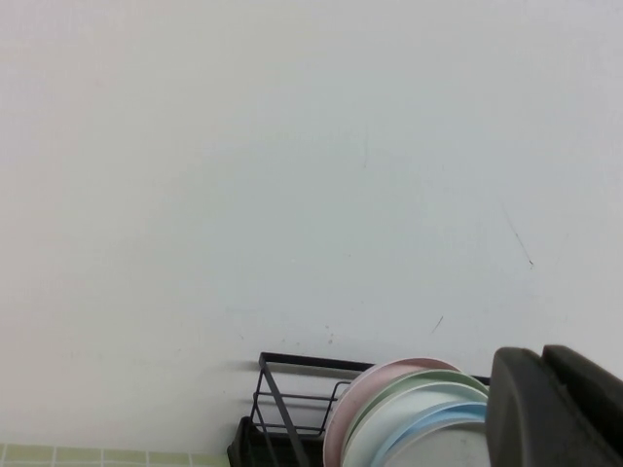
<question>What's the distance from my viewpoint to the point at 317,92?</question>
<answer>About 62.7 cm.</answer>
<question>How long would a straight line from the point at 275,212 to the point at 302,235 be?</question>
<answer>4.3 cm</answer>
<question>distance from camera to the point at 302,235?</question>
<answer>That's 68.0 cm.</answer>
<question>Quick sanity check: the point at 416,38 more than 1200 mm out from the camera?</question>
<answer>no</answer>
